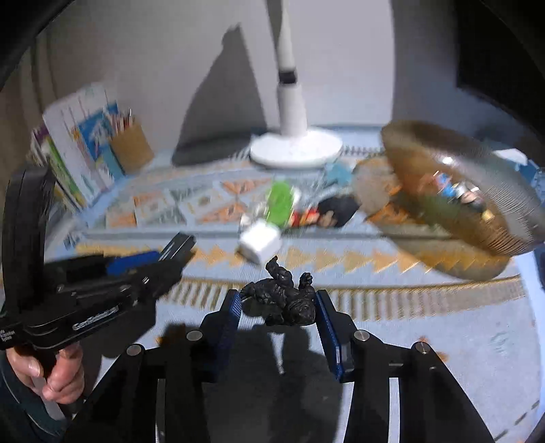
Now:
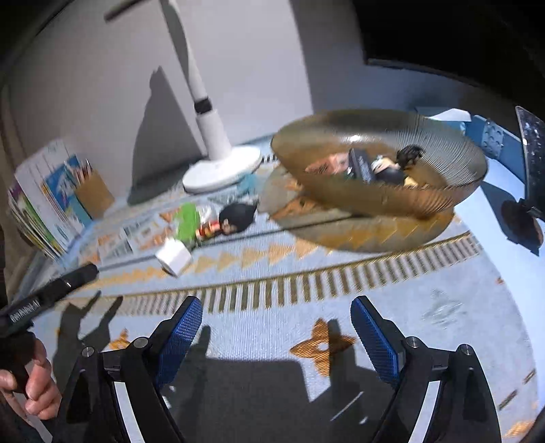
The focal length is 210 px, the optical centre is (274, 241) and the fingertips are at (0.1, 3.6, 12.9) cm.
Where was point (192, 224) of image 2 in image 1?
[286, 208]
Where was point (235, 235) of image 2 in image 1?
[332, 231]
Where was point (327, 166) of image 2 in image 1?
[432, 181]
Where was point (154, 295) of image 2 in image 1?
[228, 285]
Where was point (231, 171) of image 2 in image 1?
[313, 154]
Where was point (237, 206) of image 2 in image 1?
[347, 200]
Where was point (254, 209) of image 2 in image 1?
[358, 207]
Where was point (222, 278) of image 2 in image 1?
[324, 279]
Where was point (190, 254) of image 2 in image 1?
[280, 243]
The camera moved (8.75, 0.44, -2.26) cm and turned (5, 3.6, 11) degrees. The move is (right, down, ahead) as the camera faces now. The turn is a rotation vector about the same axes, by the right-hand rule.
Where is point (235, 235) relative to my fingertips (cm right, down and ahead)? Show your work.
Match in image 1: (332, 231)
Lens distortion: small
Corrected for the turn = (332, 231) rotated by (-5, -3.6, -11) degrees = (317, 240)
Disparity in x = 317 - 235 = 82 px
Pixels from centre = 317 - 274 = 43 px
Depth = (focal length · move right - pixels from centre · move ahead) / disparity = (210 · 8.75 - 43 · (-2.26)) / 82 = (1837.5 - (-97.18)) / 82 = 1934.68 / 82 = 23.6 cm
Right of the camera = (x - centre x) · depth / focal length = (235 - 274) · 23.6 / 210 = -4.4 cm
Down from the camera = (y - centre y) · depth / focal length = (235 - 241) · 23.6 / 210 = -0.7 cm
From the fingertips = (right, down, depth) - fingertips = (-4.4, -0.7, 23.6) - (0.1, 3.6, 12.9) = (-4.5, -4.3, 10.7) cm
Is that point where the fingertips would close? no
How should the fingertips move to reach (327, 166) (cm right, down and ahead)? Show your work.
Match in image 1: (432, 181)
Lens distortion: too large to triangulate
Depth ≈ 20.4 cm
Right of the camera ≈ 5.5 cm
Down from the camera ≈ -7.8 cm
From the fingertips = (right, down, depth) - fingertips = (5.5, -7.8, 20.4) - (0.1, 3.6, 12.9) = (5.4, -11.4, 7.5) cm
Is that point where the fingertips would close? no
